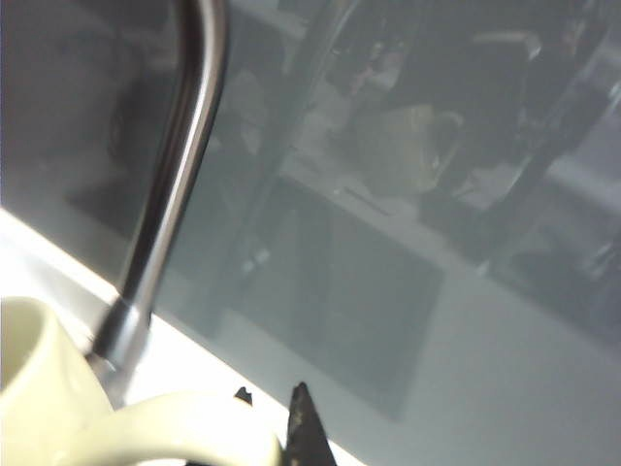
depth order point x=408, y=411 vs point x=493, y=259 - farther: point x=408, y=411
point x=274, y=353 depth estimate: 37.8 cm
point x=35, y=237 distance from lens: 42.4 cm
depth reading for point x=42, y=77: 35.7 cm
